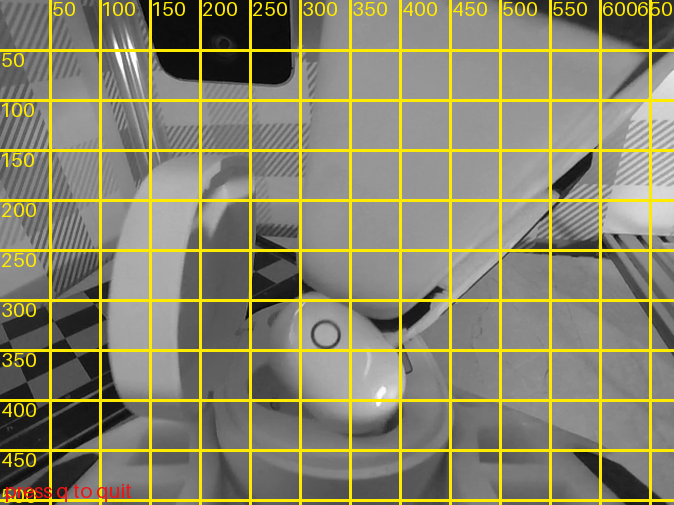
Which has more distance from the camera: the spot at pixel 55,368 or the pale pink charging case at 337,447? spot at pixel 55,368
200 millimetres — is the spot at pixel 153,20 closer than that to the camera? Yes
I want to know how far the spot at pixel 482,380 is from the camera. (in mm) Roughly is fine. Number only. 374
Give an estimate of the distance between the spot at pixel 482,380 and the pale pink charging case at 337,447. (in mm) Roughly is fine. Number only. 360
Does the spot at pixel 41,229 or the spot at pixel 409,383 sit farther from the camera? spot at pixel 41,229
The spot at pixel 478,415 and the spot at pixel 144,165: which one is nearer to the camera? spot at pixel 478,415
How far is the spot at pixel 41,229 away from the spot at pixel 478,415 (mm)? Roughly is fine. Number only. 636
